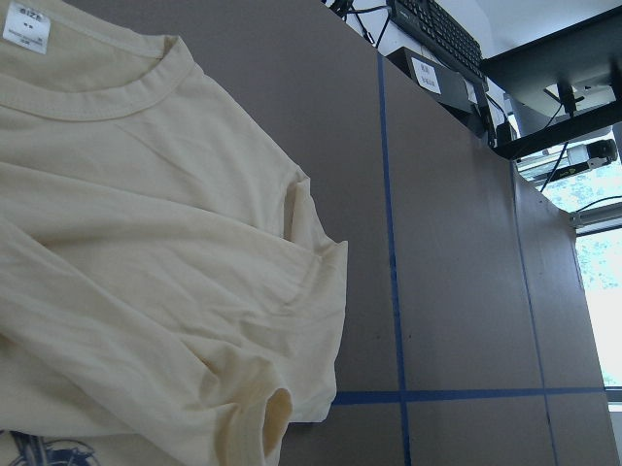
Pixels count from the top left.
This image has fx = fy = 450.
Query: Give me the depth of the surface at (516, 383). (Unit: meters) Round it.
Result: roughly 0.63 meters
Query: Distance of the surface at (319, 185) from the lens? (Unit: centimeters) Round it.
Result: roughly 41 centimeters
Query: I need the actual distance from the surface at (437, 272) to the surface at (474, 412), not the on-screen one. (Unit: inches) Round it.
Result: roughly 6 inches
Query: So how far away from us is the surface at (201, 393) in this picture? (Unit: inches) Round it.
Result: roughly 10 inches
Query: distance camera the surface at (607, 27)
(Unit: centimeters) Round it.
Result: roughly 67 centimeters
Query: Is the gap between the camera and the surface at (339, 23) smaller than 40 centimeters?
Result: nope
